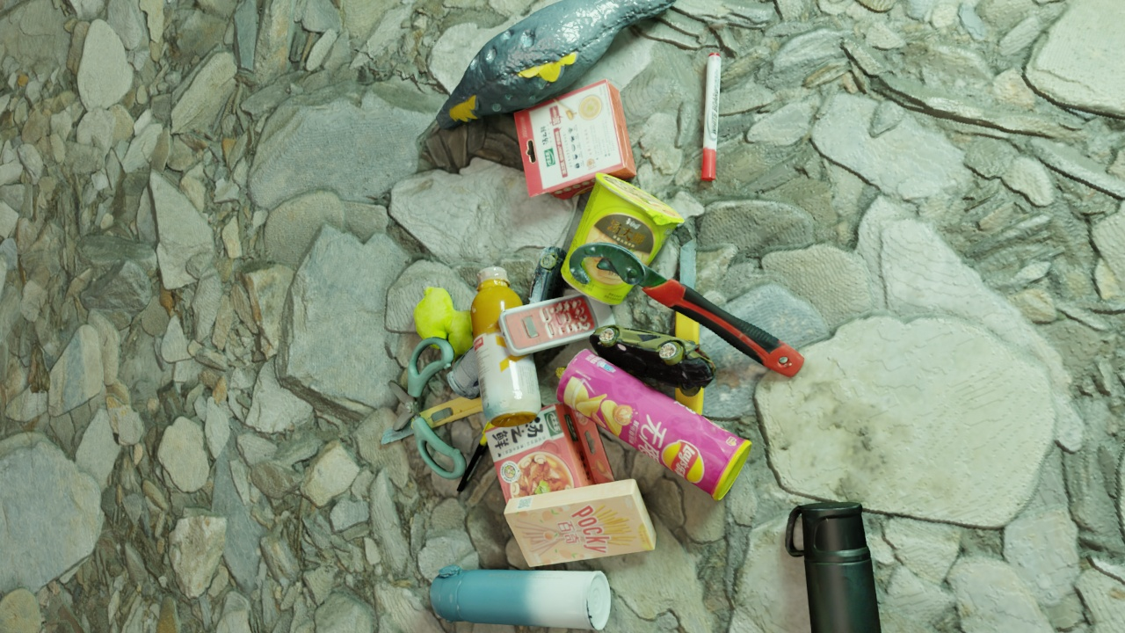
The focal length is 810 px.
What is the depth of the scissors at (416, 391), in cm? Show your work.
Edge pixels: (429, 337), (445, 478)
Real size parallel to the image plane ≈ 17.9 cm
Size in the image = √((445 - 429)² + (478 - 337)²) = 142 px
Depth = focal length × real size / size in the image = 810 × 17.9 / 142 = 102.1 cm
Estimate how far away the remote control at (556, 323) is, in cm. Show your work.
Edge pixels: (504, 338), (610, 307)
Real size parallel to the image plane ≈ 12.8 cm
Size in the image = √((610 - 504)² + (338 - 307)²) = 110 px
Depth = focal length × real size / size in the image = 810 × 12.8 / 110 = 94.3 cm
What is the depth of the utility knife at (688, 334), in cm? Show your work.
Edge pixels: (687, 241), (690, 409)
Real size parallel to the image plane ≈ 18.9 cm
Size in the image = √((690 - 687)² + (409 - 241)²) = 168 px
Depth = focal length × real size / size in the image = 810 × 18.9 / 168 = 91.1 cm
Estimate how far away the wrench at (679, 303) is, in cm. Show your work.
Edge pixels: (569, 252), (803, 357)
Real size parallel to the image plane ≈ 27.5 cm
Size in the image = √((803 - 569)² + (357 - 252)²) = 256 px
Depth = focal length × real size / size in the image = 810 × 27.5 / 256 = 87.0 cm
